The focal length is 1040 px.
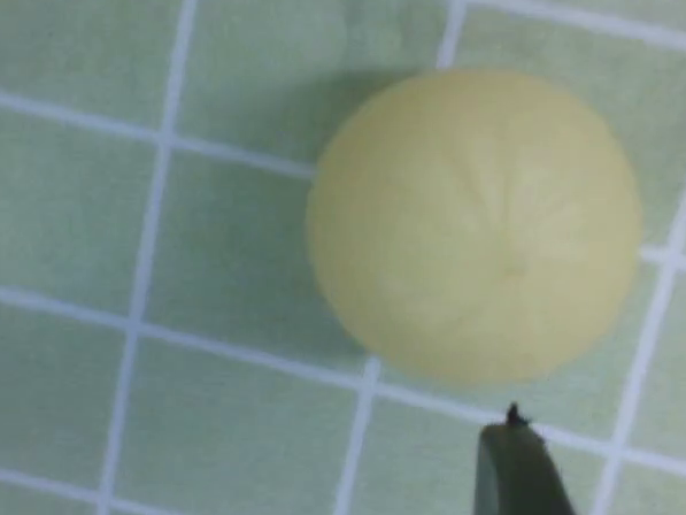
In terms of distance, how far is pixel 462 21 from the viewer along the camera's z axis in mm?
192

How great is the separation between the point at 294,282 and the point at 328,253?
0.034m

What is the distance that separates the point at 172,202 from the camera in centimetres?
20.3

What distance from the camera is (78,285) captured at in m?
0.209

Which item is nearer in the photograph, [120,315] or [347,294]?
[347,294]

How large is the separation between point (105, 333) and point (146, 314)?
0.010m

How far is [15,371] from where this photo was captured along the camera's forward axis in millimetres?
214

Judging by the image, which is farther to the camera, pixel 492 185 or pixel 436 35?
pixel 436 35

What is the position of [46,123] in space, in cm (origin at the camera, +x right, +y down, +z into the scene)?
(-5.9, -2.7, 20.2)

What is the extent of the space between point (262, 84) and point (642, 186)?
0.237 feet

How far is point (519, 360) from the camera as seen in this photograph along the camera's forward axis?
17.2 centimetres

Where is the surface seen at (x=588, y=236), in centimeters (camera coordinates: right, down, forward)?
(3.8, -0.3, 16.7)

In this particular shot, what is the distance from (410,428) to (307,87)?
7.0 centimetres

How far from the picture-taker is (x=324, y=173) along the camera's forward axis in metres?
0.176

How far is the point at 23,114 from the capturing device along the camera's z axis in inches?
7.98

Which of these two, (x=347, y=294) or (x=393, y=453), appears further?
(x=393, y=453)

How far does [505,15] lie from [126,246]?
85 millimetres

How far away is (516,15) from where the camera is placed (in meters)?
0.191

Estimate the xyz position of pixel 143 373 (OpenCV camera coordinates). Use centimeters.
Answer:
(-4.1, 2.4, 21.1)

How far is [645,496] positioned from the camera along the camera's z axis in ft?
0.680

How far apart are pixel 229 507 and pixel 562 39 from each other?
0.113m
